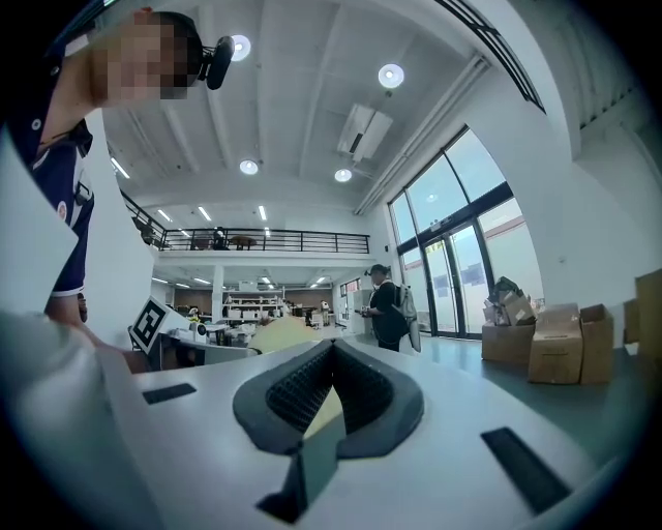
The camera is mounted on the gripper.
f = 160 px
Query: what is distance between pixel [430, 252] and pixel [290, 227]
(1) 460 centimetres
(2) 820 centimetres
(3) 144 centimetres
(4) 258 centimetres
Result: (1) 460 centimetres
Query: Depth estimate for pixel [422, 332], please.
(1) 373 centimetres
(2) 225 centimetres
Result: (1) 373 centimetres
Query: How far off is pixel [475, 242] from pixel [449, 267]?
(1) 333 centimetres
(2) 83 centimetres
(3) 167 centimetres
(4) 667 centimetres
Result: (2) 83 centimetres
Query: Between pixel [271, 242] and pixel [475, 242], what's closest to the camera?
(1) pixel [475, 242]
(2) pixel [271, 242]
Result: (1) pixel [475, 242]
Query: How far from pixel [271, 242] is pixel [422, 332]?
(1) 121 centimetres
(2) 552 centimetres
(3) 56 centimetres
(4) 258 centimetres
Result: (2) 552 centimetres
